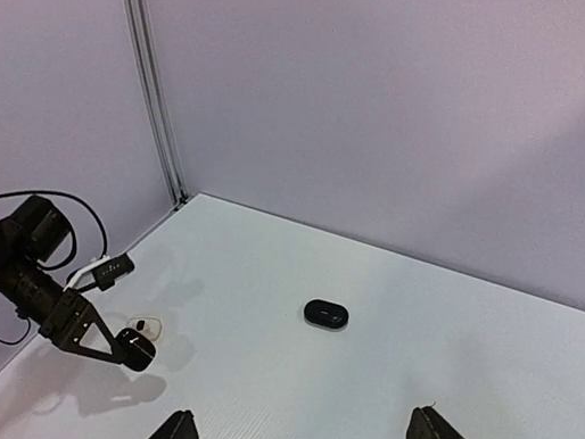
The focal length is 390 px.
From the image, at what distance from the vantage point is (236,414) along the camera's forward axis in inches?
17.70

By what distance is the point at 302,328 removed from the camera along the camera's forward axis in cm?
55.7

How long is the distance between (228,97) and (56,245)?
0.40 m

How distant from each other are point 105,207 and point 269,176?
33.8 cm

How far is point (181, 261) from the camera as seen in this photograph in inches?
27.19

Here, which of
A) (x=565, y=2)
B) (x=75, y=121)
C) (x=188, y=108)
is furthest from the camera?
(x=188, y=108)

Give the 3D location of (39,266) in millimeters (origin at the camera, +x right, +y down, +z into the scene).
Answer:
(-307, 55, 400)

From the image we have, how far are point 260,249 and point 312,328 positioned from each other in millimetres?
199

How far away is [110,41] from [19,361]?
1.946 ft

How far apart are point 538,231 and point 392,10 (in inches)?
15.13

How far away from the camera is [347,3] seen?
46.9 cm

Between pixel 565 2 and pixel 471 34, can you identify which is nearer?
pixel 565 2

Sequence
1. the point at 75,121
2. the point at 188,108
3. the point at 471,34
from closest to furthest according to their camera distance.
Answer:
the point at 471,34 → the point at 75,121 → the point at 188,108

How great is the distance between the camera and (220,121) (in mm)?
710

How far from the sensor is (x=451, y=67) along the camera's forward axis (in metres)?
0.45

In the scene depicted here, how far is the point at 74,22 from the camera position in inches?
21.33

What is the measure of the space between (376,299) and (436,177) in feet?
0.69

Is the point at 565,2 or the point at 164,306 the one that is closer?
the point at 565,2

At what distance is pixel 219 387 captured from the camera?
48.3 centimetres

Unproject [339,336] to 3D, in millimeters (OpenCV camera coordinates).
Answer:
(68, 168, 539)

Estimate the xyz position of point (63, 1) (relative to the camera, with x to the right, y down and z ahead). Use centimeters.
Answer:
(-38.8, -37.1, 50.7)

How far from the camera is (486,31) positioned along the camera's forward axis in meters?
0.40

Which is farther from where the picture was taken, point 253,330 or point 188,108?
point 188,108
